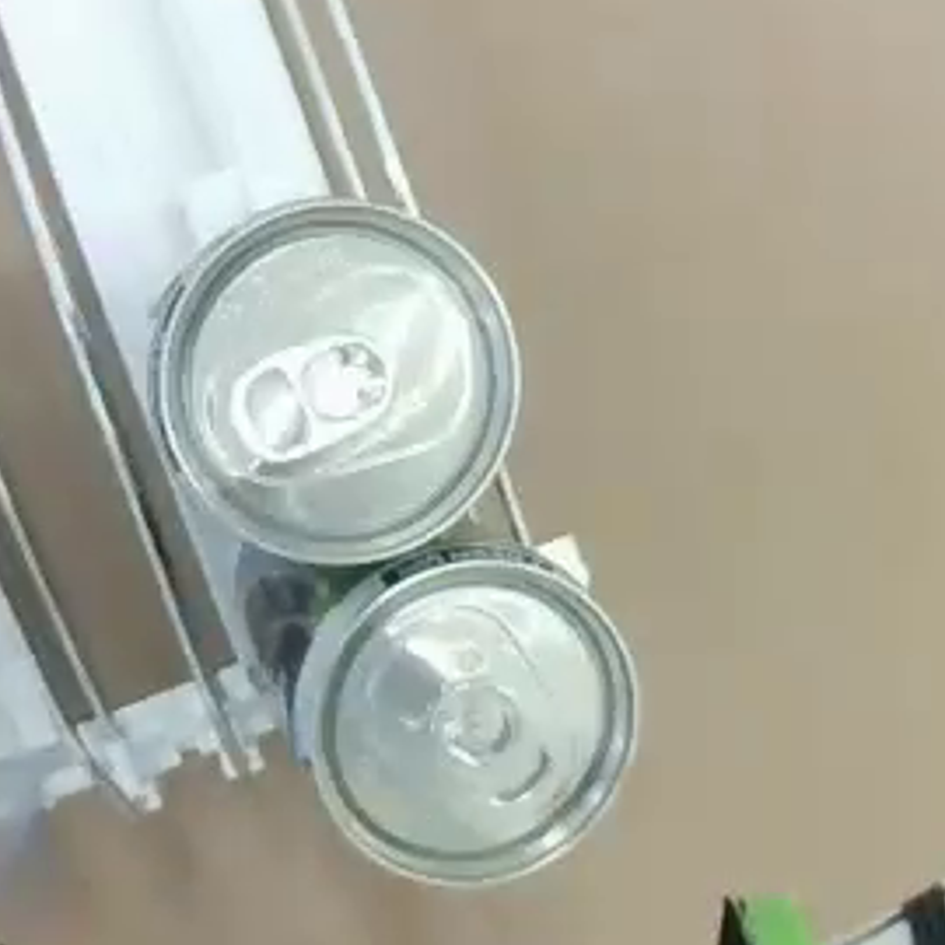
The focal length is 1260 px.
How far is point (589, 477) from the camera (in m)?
0.35
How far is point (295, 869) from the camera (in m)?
0.35
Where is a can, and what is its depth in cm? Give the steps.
Location: (334, 348)
Edge pixels: (152, 383), (519, 383)
Size in the image = 519 - 152 = 367 px
Actual size: about 5.5 cm
Distance from the camera = focal length * actual size / size in the image = 1260 * 5.5 / 367 = 18.9 cm
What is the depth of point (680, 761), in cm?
36.6
